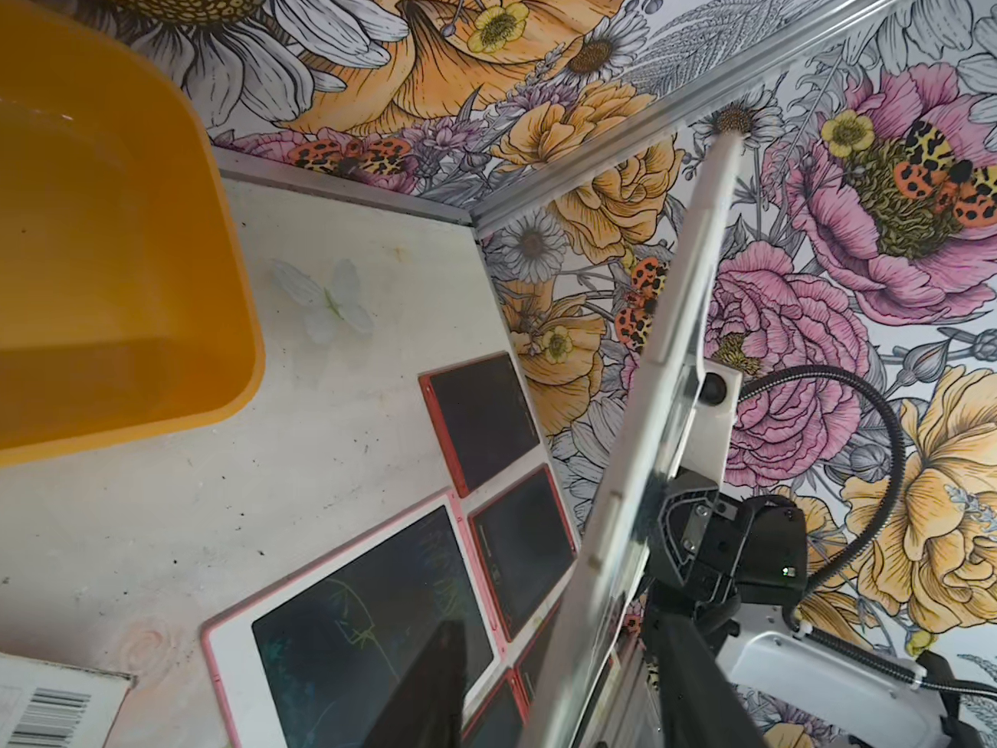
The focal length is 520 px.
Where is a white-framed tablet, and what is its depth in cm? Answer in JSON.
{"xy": [311, 651], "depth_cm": 39.6}
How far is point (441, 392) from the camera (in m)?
0.640
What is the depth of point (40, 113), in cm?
33.7
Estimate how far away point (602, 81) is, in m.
0.656
